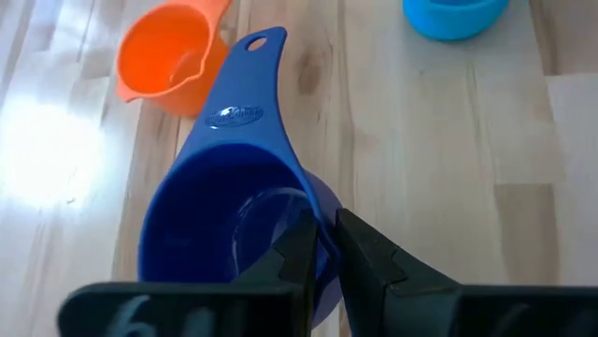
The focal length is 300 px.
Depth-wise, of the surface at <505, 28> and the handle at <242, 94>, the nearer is the handle at <242, 94>.
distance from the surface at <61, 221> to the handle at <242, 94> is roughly 9.4 inches
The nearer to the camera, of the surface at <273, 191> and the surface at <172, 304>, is the surface at <172, 304>.
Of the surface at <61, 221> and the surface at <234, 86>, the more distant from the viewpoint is the surface at <61, 221>.
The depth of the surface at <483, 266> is 6.8 inches.
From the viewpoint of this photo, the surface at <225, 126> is 4.6 inches away.
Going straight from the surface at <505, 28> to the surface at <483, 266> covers 6.4 inches.
